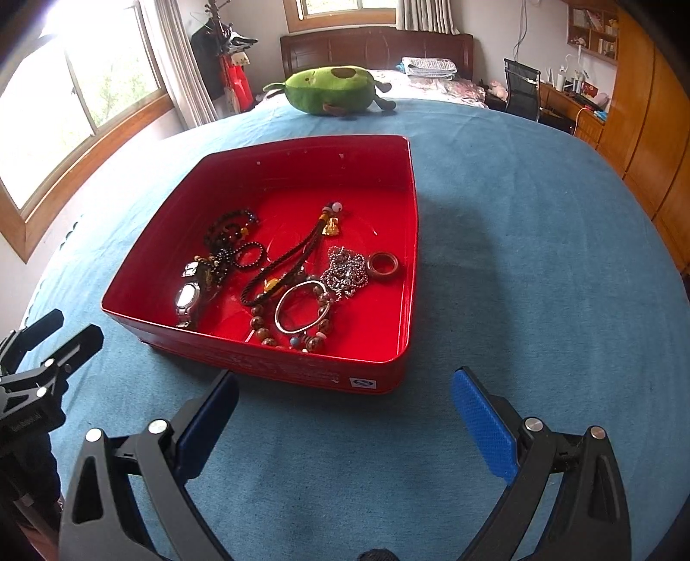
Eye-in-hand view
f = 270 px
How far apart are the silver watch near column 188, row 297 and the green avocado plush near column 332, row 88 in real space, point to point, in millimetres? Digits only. 442
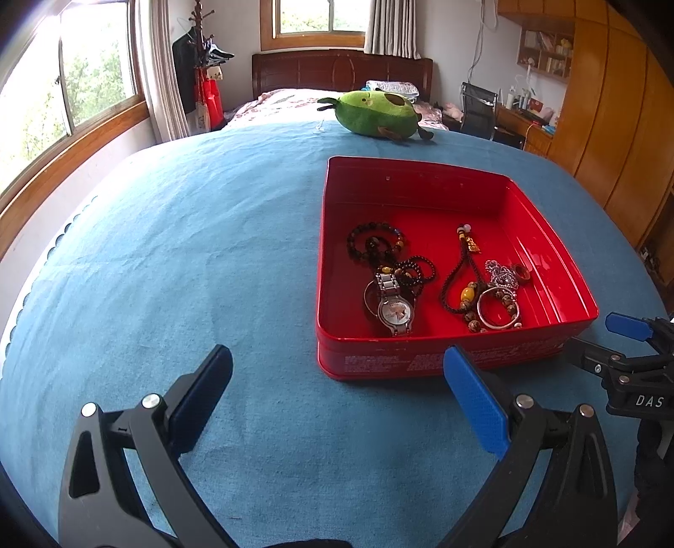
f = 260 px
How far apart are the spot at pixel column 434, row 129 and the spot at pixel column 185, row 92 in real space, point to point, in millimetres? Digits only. 2047
